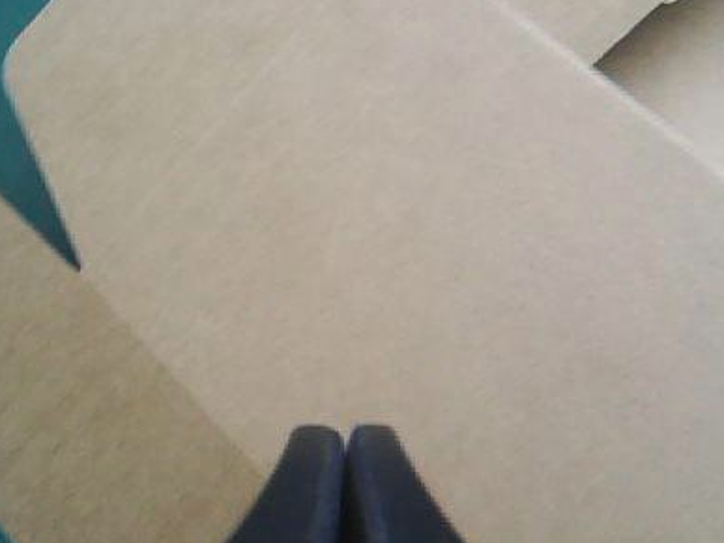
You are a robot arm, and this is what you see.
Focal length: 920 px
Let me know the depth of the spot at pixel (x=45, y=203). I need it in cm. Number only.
41.9
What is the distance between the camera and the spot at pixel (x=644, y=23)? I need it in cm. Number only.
43.5
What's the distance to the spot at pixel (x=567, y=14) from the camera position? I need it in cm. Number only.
35.3
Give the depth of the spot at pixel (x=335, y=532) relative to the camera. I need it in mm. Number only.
99
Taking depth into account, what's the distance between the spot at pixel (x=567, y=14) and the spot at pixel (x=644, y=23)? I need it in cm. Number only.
9.9
